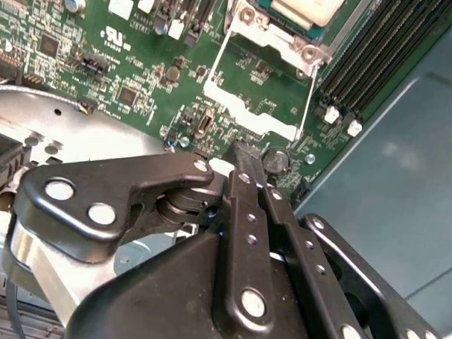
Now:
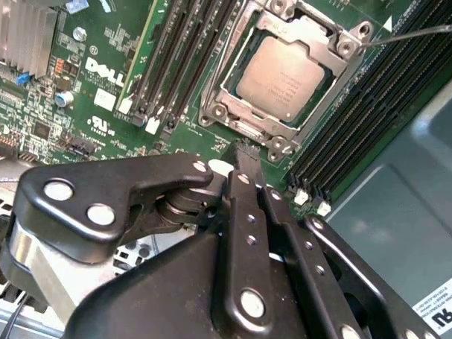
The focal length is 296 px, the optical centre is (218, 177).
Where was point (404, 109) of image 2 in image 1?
[445, 11]
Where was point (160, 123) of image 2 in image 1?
[184, 27]
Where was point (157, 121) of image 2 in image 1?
[181, 24]
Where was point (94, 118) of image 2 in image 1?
[108, 29]
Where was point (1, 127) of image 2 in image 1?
[3, 42]
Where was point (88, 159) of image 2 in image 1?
[100, 80]
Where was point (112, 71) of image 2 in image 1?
out of view
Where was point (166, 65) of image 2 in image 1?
out of view
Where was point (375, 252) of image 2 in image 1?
[418, 158]
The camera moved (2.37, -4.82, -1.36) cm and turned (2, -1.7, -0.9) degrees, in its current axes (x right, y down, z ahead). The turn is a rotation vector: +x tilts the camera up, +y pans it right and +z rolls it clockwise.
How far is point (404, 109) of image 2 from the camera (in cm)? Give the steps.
Same point in image 1: (445, 11)
Lens distortion: small
Corrected for the turn = (445, 11) rotated by (-2, 1.7, 0.9) degrees = (457, 24)
Shift in y = 24 − 109 = -85 px
Pixels from centre = 24 − 177 = -153 px
Depth = (focal length × move down − pixels from centre × move ahead) ÷ shift = (296 × (-4.82) − (-153) × (-1.36)) ÷ (-85) = (-1426.72 − 208.08) ÷ (-85) = -1634.8 ÷ (-85) = 19.2 cm
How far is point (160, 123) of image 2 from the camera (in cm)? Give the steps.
Same point in image 1: (184, 27)
Lens distortion: small
Corrected for the turn = (184, 27) rotated by (-2, 1.7, 0.9) degrees = (196, 40)
Shift in y = 40 − 123 = -83 px
Pixels from centre = 40 − 177 = -137 px
Depth = (focal length × move down − pixels from centre × move ahead) ÷ shift = (296 × (-4.82) − (-137) × (-1.36)) ÷ (-83) = (-1426.72 − 186.32) ÷ (-83) = -1613.04 ÷ (-83) = 19.4 cm
